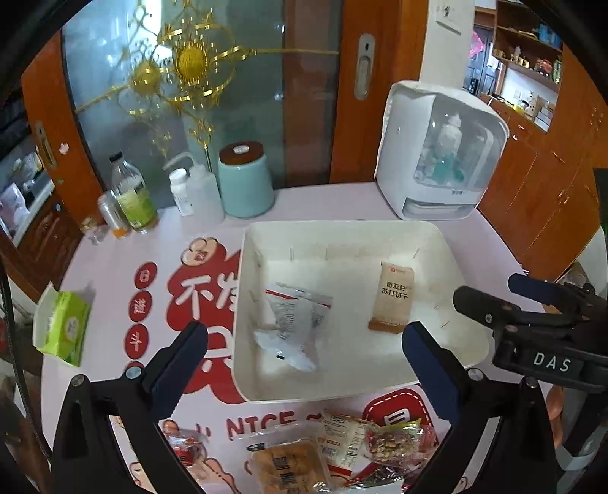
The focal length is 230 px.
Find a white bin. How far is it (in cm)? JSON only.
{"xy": [334, 259], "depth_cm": 40.0}
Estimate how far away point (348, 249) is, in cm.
38.5
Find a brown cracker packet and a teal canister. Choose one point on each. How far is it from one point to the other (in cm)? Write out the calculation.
Brown cracker packet: at (395, 287), depth ≈ 35.2 cm
Teal canister: at (246, 182), depth ≈ 40.5 cm
Difference in the image plane ≈ 31.3 cm
Depth difference = 40.5 - 35.2 = 5.3 cm
Total distance = sqrt(difference in the image plane^2 + depth difference^2) = sqrt(31.3^2 + 5.3^2) = 31.7 cm
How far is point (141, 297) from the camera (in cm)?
34.2
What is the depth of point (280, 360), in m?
0.291
